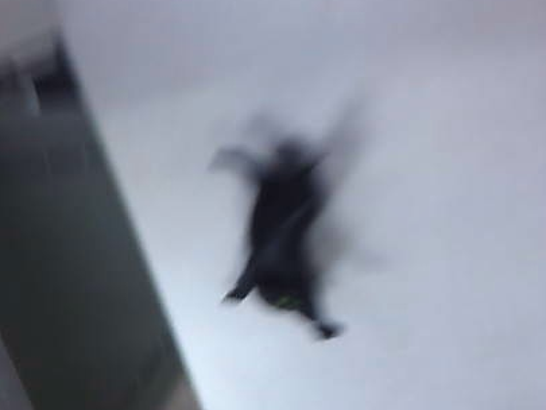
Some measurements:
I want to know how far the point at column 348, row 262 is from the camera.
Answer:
19.7 cm.
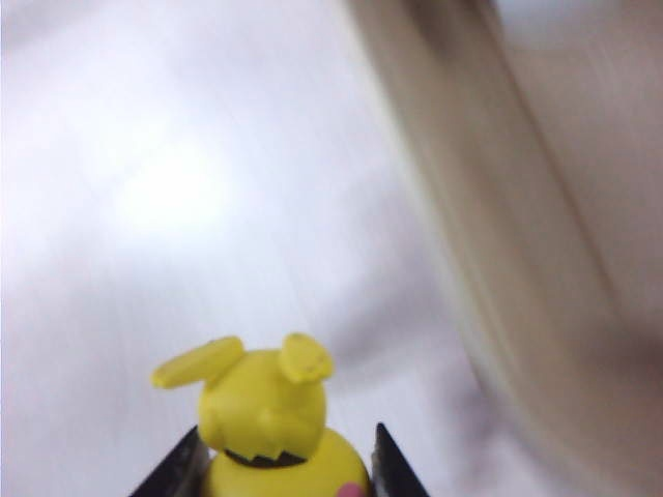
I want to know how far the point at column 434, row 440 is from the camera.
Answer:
13.7 cm.
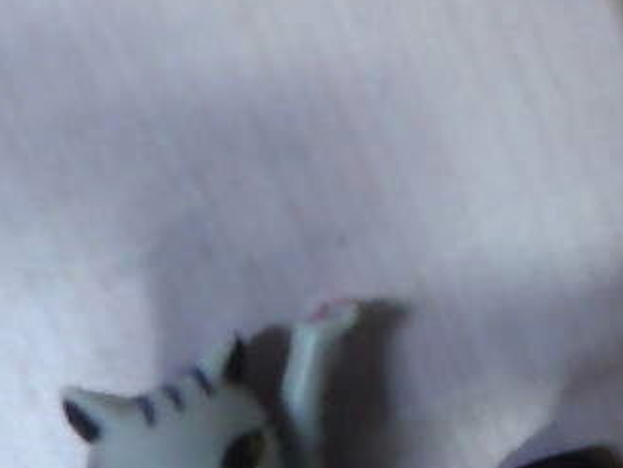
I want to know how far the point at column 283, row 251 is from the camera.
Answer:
9.6 cm.
